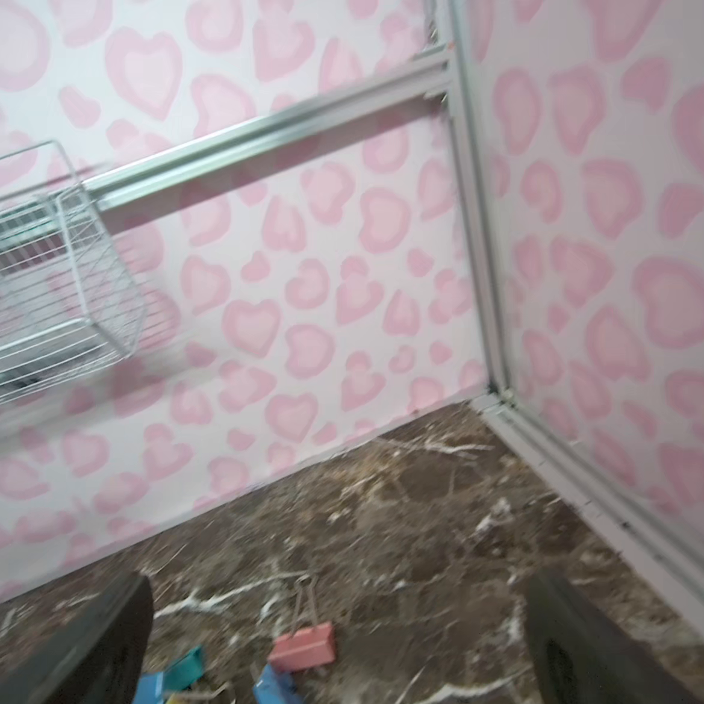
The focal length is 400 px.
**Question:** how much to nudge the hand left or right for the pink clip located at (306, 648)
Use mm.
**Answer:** 22 millimetres to the left.

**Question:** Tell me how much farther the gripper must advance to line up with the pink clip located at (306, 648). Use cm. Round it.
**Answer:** 13 centimetres.

